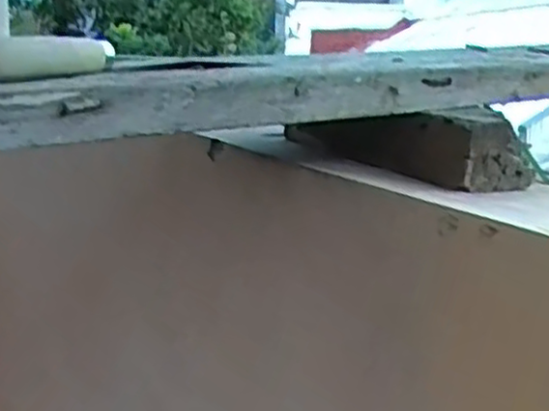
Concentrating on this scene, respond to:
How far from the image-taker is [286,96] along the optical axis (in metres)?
0.45

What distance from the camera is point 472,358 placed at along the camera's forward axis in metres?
0.45

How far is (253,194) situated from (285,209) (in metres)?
0.05

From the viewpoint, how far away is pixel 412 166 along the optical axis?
51.5cm

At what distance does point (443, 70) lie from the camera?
0.51m

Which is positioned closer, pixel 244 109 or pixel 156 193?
pixel 244 109

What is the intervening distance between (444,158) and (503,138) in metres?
0.04

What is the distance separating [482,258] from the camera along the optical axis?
0.42 m

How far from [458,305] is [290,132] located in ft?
0.88

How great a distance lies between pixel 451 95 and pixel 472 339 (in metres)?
0.17

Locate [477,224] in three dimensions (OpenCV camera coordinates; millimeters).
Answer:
(110, 10, 413)

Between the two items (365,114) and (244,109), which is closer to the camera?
(244,109)

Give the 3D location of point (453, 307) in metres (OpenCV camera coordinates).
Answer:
(0.106, 0.060, 0.450)

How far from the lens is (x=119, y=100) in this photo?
0.39 metres

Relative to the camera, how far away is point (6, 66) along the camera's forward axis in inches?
15.39

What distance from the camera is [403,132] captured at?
52.7 centimetres

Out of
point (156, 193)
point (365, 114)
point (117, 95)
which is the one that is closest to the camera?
point (117, 95)

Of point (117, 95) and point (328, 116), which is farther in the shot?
point (328, 116)

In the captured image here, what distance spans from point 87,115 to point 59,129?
18 mm

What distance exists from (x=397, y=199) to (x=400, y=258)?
42mm

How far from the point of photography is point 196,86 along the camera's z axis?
415 mm

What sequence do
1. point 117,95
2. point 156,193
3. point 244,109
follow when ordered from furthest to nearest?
point 156,193 > point 244,109 > point 117,95

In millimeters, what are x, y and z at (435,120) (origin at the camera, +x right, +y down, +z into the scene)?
(105, -56, 497)
